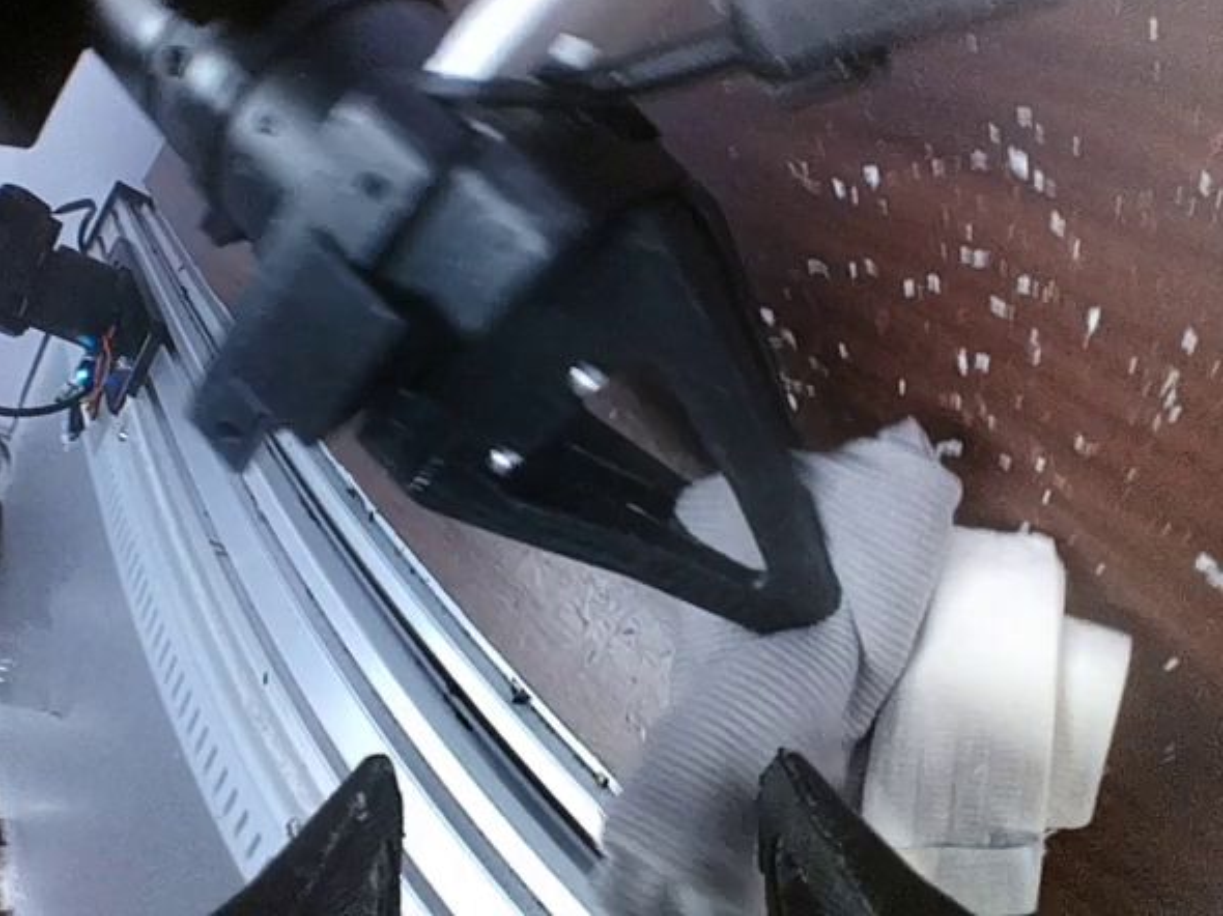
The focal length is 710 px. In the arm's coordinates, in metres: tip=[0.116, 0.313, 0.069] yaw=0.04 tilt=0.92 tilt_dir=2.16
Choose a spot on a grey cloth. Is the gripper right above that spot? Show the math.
Grey cloth: at (805, 693)
Where the gripper would land: (632, 777)
Error right in the image ≈ 0.025 m
Error up in the image ≈ 0.013 m
Image right, in the arm's axes = (cos(yaw), sin(yaw)) = (cos(0.04), sin(0.04)) = (0.999, 0.040)
Image up, in the arm's axes = (-sin(yaw), cos(yaw)) = (-0.040, 0.999)
Move = error right · image right + error up · image up = 0.025 · (0.999, 0.040) + 0.013 · (-0.040, 0.999) = (0.024, 0.014) m
Goal = tip + move = (0.116, 0.313) + (0.024, 0.014) = (0.140, 0.327) m
Distance to move = √(0.024² + 0.014²) = 0.028 m
Lined up (within 0.02 m)? 0.028 ≥ 0.02, so no
